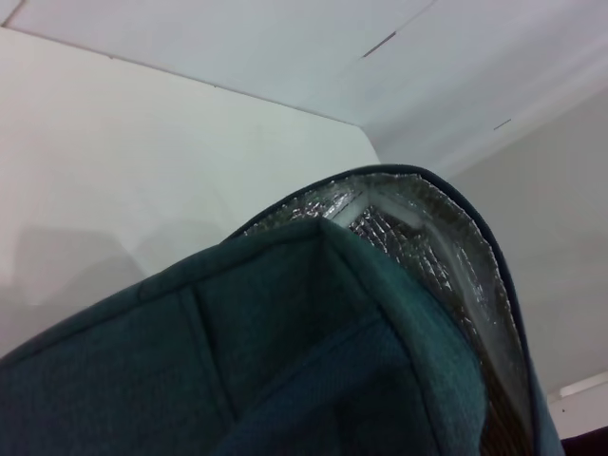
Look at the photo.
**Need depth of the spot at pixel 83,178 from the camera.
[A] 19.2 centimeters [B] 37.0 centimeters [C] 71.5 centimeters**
B

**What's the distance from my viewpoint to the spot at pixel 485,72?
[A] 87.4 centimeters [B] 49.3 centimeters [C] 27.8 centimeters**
A

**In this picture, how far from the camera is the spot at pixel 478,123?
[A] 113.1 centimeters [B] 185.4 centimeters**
A

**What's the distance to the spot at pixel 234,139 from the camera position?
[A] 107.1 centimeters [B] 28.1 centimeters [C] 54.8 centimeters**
C

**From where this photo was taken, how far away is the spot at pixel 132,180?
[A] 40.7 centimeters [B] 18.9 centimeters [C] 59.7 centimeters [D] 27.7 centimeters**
A

